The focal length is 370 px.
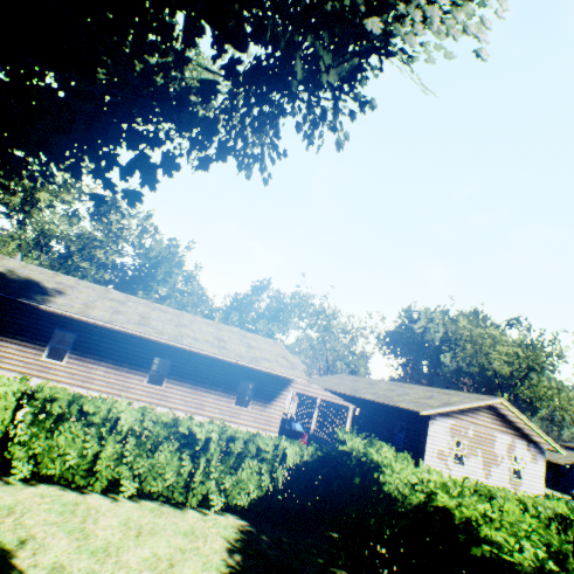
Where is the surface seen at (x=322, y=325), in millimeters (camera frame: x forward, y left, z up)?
(68067, -6356, -6736)

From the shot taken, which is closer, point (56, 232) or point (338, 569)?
point (338, 569)

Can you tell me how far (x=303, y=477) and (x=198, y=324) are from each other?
14771mm

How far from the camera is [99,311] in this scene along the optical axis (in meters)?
20.1

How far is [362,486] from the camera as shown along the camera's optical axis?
989 cm

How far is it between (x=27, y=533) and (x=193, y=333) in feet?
49.5

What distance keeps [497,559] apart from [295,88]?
27.4 ft

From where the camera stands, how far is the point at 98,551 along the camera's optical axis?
25.3ft

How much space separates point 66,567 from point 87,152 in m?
9.79

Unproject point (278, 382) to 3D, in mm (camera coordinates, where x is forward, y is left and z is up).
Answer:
(23077, 487, -5720)

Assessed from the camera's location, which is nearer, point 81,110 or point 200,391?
point 81,110

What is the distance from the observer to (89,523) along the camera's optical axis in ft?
28.5

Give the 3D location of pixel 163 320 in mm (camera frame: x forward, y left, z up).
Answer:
(22710, 7430, -1955)

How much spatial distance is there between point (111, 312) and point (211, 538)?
46.8 feet

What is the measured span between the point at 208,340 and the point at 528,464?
23015 millimetres

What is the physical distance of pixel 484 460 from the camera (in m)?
24.6

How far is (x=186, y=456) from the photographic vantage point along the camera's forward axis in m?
11.0

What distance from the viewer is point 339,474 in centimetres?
1258

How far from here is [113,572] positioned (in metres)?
7.17

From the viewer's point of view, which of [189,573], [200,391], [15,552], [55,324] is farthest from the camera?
[200,391]

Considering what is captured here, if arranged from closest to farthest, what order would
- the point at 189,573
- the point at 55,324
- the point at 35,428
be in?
1. the point at 189,573
2. the point at 35,428
3. the point at 55,324

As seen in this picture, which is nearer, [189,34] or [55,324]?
[189,34]

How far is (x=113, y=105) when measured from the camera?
10348mm
